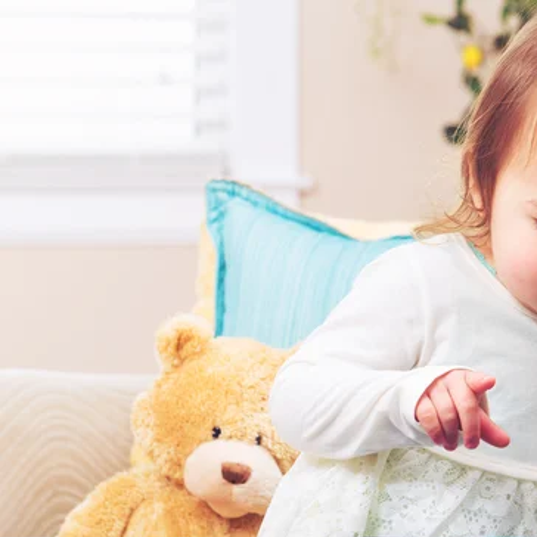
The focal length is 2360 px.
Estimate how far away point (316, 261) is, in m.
1.704
